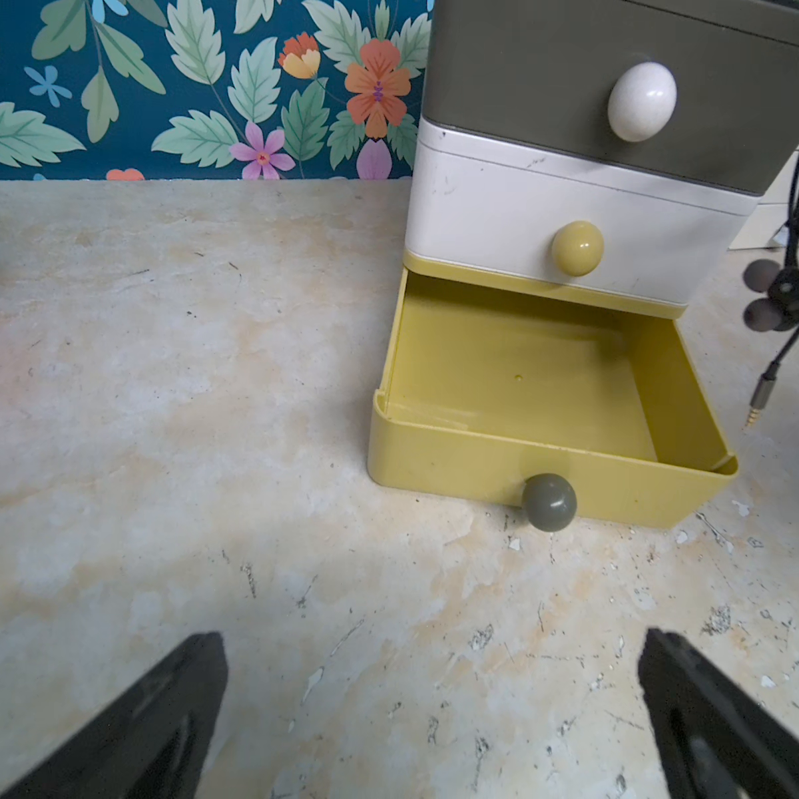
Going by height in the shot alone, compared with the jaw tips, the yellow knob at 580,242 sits higher.
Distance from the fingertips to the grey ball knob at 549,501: 14.5 cm.
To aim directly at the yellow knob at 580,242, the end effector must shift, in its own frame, up.
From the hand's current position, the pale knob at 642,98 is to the right.
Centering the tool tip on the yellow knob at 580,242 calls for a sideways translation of 7.7 cm to the right.
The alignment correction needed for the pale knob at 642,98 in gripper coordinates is 9.0 cm to the right and 11.2 cm up.
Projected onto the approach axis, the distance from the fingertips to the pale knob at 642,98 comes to 17.1 cm.
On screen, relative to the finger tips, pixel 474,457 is higher.
